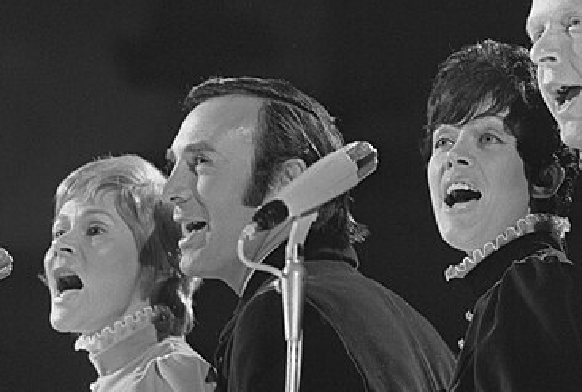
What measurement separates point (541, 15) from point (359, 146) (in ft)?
1.56

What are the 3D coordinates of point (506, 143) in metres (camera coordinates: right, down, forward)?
(0.40, -0.10, 6.25)

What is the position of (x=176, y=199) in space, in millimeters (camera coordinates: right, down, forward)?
(-233, 6, 6831)

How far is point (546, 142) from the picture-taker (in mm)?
6210

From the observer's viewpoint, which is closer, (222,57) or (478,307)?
(478,307)

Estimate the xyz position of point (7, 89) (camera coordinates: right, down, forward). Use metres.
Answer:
(-0.63, -0.24, 7.48)

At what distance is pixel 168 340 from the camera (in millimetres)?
6833

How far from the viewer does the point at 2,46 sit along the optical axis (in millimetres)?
7498

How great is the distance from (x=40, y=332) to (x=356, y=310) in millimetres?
1062

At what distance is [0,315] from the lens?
7321 millimetres

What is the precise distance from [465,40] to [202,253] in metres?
0.68

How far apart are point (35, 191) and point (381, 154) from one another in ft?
3.19

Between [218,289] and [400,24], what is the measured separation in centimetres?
68

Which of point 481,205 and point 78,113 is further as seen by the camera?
point 78,113

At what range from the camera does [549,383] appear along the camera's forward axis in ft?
18.5

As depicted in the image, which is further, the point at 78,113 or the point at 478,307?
the point at 78,113

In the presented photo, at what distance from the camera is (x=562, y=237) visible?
20.0 feet

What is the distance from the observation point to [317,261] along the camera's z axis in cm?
657

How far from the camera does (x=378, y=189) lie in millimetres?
6678

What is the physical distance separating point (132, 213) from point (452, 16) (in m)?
0.80

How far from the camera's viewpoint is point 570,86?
606 centimetres
